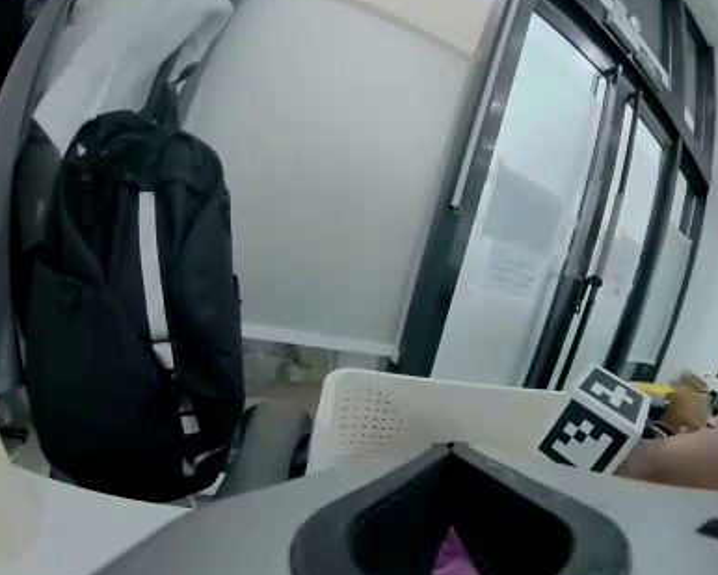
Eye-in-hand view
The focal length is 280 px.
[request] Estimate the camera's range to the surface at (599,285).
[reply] 109.3 cm.
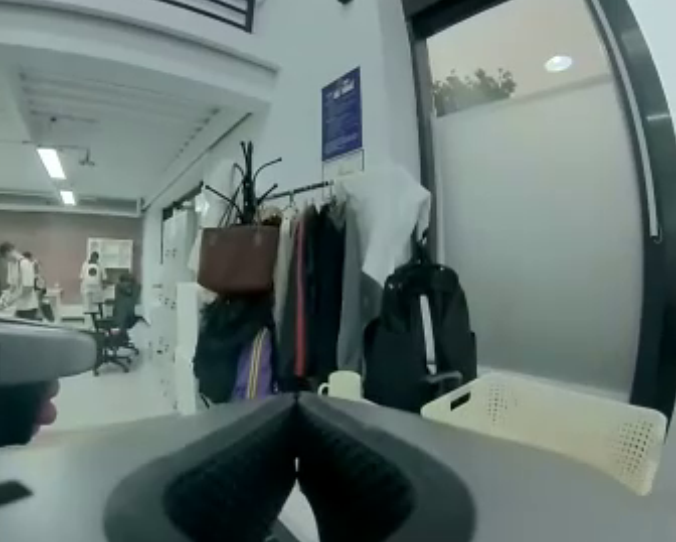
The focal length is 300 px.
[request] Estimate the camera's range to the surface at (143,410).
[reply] 229.7 cm.
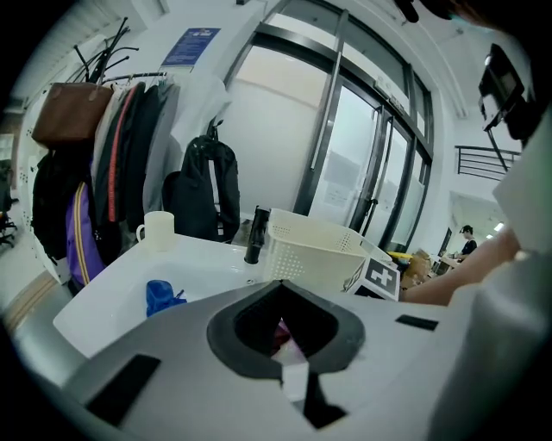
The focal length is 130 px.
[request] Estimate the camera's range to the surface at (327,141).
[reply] 109.3 cm.
